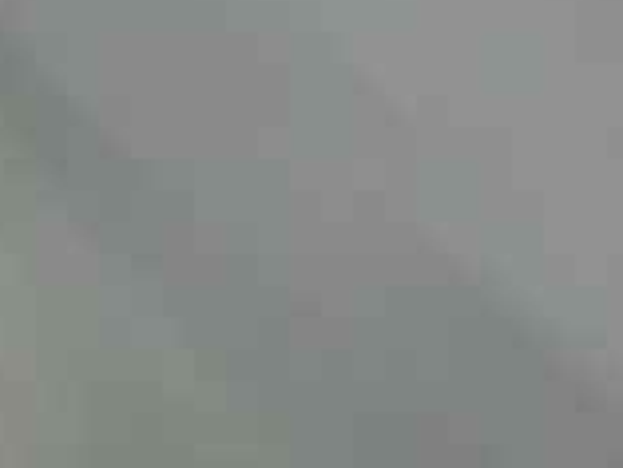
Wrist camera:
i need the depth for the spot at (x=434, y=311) 218 mm
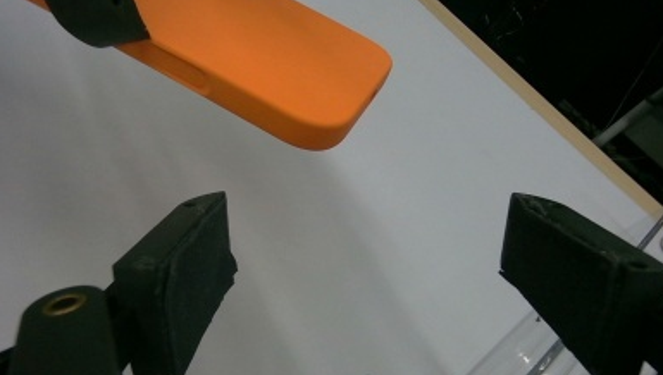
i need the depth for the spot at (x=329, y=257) 231 mm
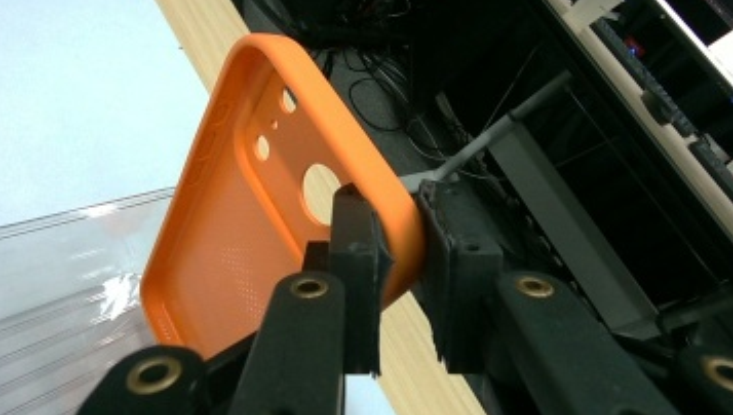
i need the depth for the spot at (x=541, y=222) 1454 mm
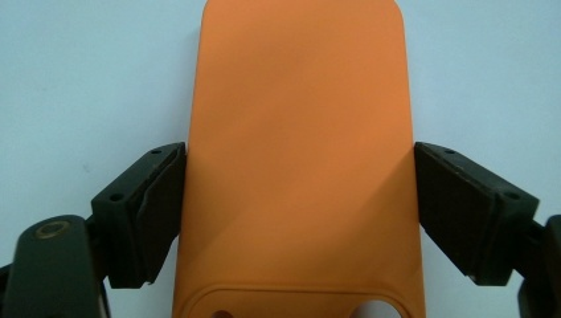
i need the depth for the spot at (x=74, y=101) 120 mm
